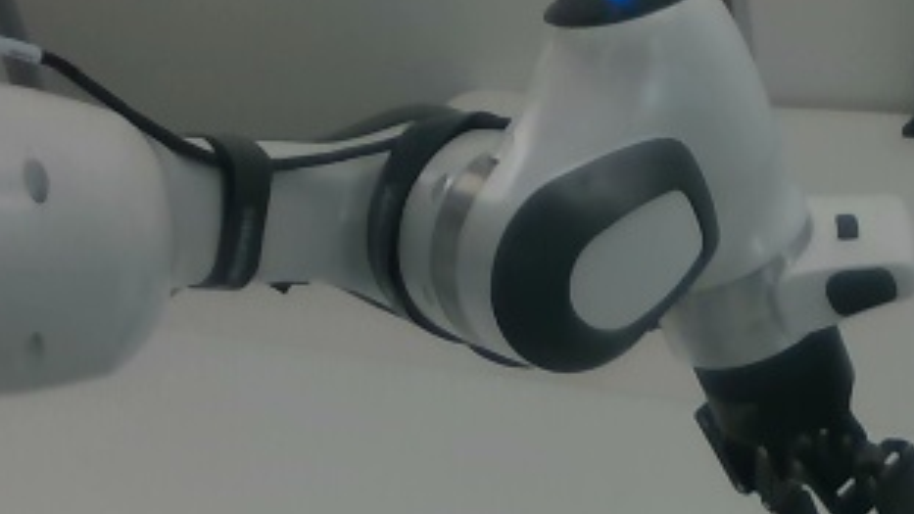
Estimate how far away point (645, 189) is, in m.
0.737
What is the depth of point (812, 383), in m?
0.862
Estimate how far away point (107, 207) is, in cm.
59.7
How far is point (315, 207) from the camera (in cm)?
78.5
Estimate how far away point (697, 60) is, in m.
0.753
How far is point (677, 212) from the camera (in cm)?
75.2
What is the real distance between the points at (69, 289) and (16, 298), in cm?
1.8
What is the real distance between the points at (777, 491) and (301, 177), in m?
0.314
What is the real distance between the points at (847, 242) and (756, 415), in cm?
9.7
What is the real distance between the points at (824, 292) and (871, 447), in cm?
9.5
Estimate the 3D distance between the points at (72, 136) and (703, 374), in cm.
35.0
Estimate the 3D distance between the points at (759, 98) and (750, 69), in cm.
1.3
